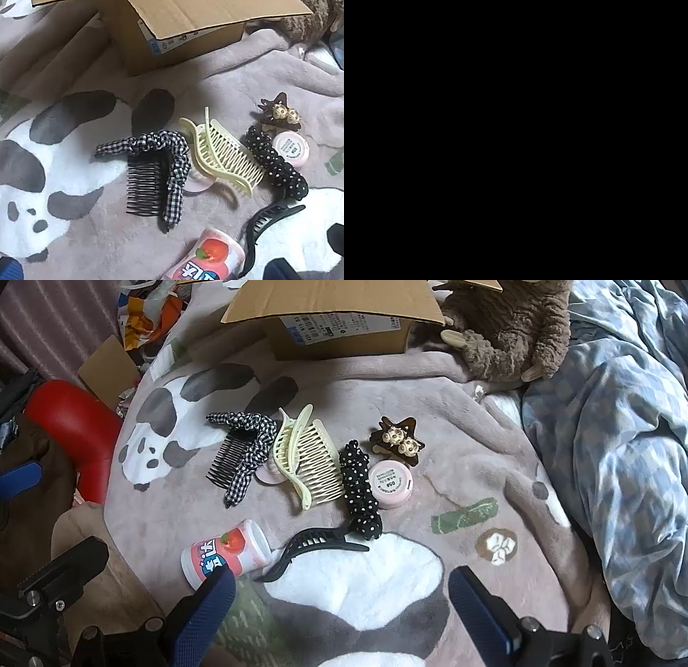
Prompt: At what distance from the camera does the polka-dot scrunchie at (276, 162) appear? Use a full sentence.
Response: The polka-dot scrunchie at (276, 162) lies at roughly 322 mm from the camera.

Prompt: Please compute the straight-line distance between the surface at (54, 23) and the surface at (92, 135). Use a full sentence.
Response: The actual distance between the surface at (54, 23) and the surface at (92, 135) is close to 220 mm.

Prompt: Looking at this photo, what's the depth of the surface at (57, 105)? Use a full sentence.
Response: From the lens, the surface at (57, 105) is about 374 mm away.

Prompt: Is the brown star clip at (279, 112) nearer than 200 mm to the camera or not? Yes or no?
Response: No.

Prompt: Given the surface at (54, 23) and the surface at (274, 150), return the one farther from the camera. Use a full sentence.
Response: Between the surface at (54, 23) and the surface at (274, 150), the greater distance from the camera belongs to the surface at (54, 23).

